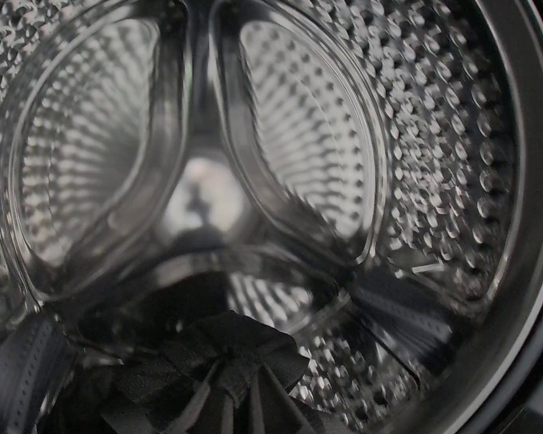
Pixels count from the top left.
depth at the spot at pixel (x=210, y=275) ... 21.3 cm
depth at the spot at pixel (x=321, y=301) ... 29.9 cm
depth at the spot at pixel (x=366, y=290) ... 24.6 cm
